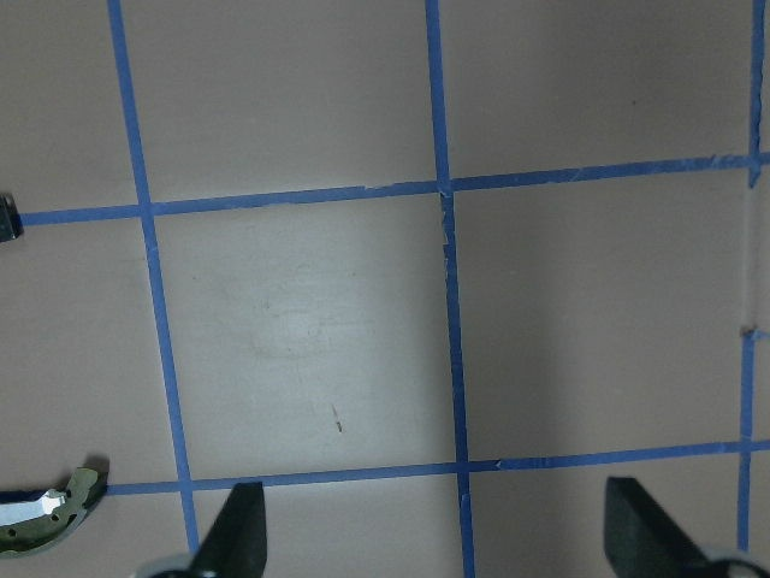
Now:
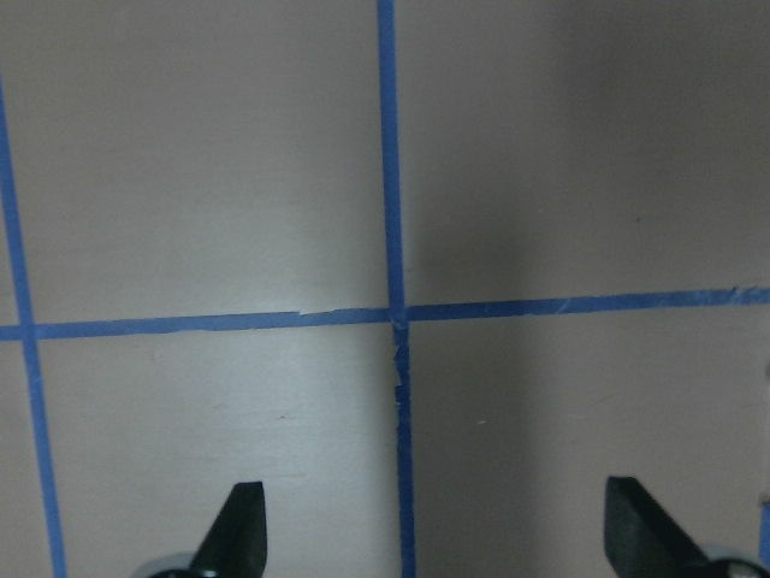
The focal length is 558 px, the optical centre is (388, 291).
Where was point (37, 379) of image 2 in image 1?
[154, 249]
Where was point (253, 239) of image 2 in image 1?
[327, 126]
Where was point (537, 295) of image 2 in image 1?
[555, 166]
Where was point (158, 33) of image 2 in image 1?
out of view
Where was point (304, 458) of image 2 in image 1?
[371, 308]
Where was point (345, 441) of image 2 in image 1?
[403, 292]
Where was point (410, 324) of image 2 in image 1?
[454, 193]
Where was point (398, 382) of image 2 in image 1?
[446, 241]
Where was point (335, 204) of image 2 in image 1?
[393, 95]
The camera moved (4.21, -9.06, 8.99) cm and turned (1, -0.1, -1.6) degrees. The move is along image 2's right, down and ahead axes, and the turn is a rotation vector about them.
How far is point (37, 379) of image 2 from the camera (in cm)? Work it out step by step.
In image 1: (154, 249)
Lens distortion: small
Corrected for the turn = (154, 249) rotated by (-1, 0.1, 1.6) degrees = (157, 252)
Disparity in y = 252 - 379 = -127 px
Pixels from centre = 252 - 291 = -39 px
Depth = (focal length · move down - pixels from centre · move ahead) / disparity = (558 · (-9.06) - (-39) · 8.99) / (-127) = (-5055.48 - (-350.61)) / (-127) = -4704.87 / (-127) = 37.0 cm
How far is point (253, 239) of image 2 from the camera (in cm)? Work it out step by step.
In image 1: (327, 126)
Lens distortion: small
Corrected for the turn = (327, 126) rotated by (-1, 0.1, 1.6) degrees = (333, 135)
Disparity in y = 135 - 239 = -104 px
Pixels from centre = 135 - 291 = -156 px
Depth = (focal length · move down - pixels from centre · move ahead) / disparity = (558 · (-9.06) - (-156) · 8.99) / (-104) = (-5055.48 - (-1402.44)) / (-104) = -3653.04 / (-104) = 35.1 cm
